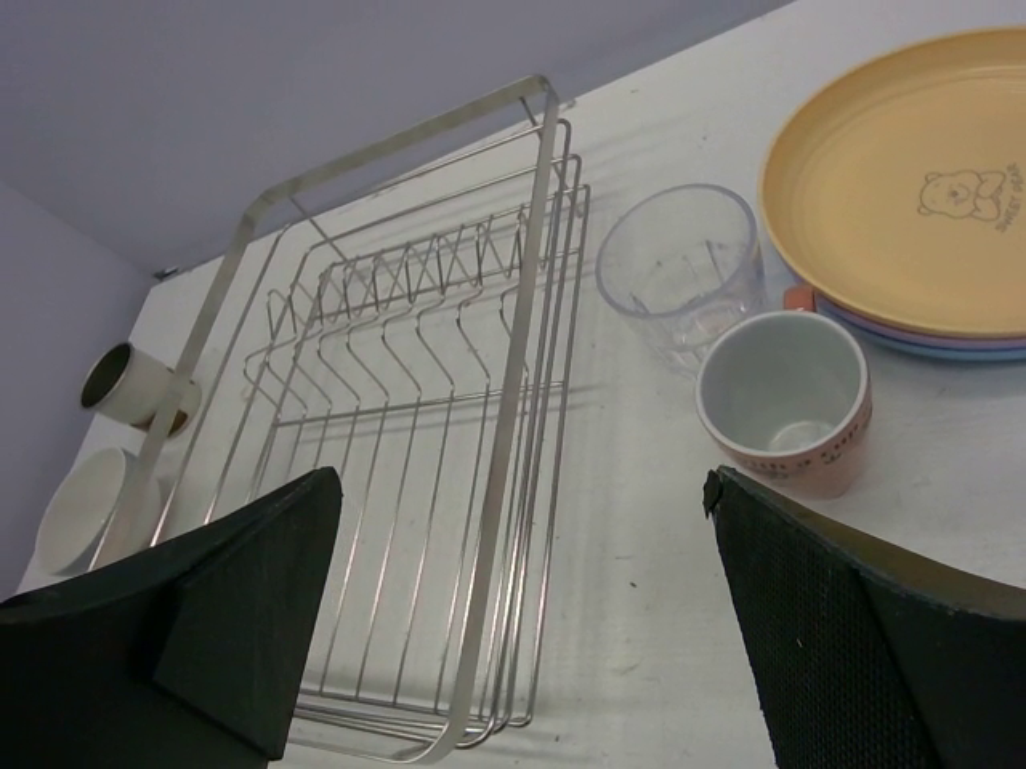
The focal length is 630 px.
If the salmon-pink mug swapped spots with whatever lies at the centre of the frame, would the salmon-pink mug head right or left?
A. left
B. right
Answer:
A. left
Facing the lens head-on, would the yellow-orange plate near (x=874, y=193) be off to your left or right?
A. left
B. right
Answer:
A. left
